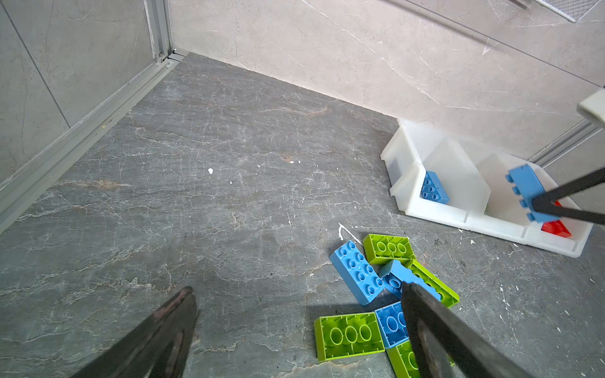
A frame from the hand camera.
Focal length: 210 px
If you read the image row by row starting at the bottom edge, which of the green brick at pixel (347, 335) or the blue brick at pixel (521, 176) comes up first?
the green brick
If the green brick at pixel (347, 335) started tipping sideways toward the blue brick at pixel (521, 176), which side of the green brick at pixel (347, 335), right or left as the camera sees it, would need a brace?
right
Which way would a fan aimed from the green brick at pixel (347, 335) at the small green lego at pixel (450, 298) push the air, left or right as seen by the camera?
right
